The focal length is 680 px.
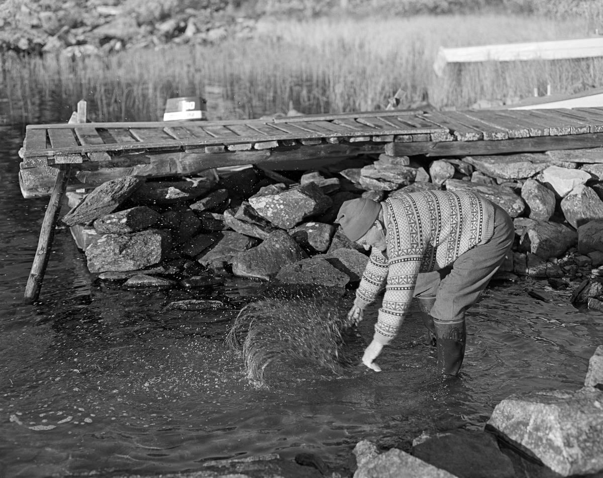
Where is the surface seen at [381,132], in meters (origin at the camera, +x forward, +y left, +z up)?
(8.23, -0.97, 1.29)

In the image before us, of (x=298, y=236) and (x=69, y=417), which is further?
(x=298, y=236)

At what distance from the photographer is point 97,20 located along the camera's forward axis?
1208 inches

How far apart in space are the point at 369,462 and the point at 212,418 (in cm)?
132

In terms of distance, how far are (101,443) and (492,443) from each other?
8.06ft

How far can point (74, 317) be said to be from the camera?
646cm

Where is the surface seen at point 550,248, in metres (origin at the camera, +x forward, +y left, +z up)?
(7.69, -2.84, -0.10)

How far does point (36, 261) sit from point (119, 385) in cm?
236

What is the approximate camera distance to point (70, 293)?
23.1ft

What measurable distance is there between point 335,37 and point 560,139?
16.6 metres

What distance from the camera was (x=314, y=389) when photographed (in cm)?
515

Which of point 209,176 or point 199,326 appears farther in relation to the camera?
point 209,176

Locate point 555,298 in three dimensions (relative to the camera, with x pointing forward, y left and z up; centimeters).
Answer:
(686, -258, -60)

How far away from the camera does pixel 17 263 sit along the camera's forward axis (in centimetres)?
778

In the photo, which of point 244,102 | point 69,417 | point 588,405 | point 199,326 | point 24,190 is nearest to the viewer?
point 588,405

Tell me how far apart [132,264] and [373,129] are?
3.29 meters

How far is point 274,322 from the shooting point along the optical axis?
6.27 metres

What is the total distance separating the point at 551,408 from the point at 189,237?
509 cm

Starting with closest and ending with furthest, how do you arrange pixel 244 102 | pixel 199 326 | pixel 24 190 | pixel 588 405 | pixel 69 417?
1. pixel 588 405
2. pixel 69 417
3. pixel 199 326
4. pixel 24 190
5. pixel 244 102

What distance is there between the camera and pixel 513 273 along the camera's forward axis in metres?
7.50

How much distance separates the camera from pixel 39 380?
205 inches

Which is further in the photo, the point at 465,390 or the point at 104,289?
the point at 104,289

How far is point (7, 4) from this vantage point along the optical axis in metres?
28.9
